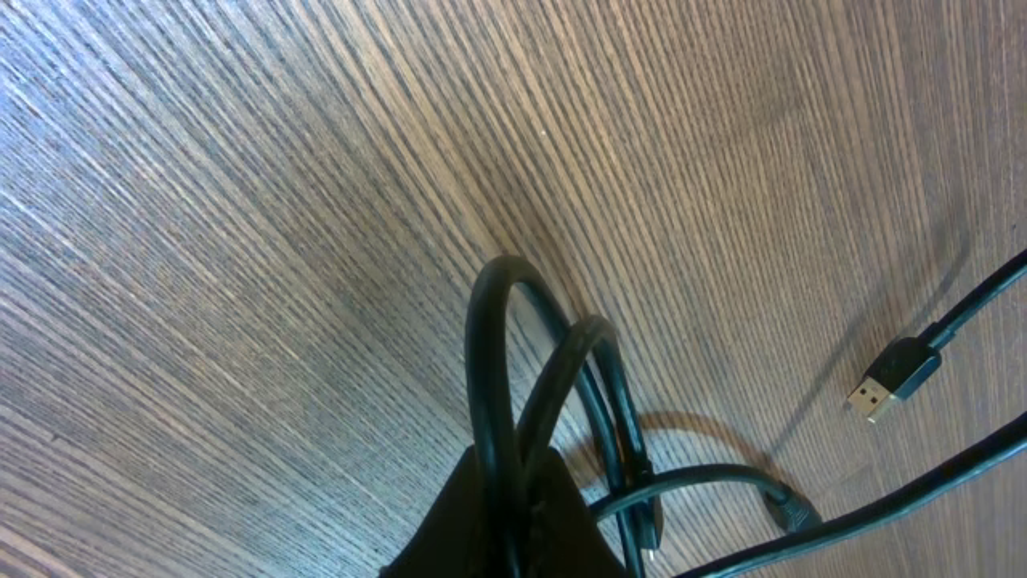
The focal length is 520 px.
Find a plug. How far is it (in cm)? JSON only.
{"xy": [907, 362], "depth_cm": 19.0}
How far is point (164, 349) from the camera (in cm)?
11.5
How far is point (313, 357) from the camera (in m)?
0.127
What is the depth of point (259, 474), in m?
0.134
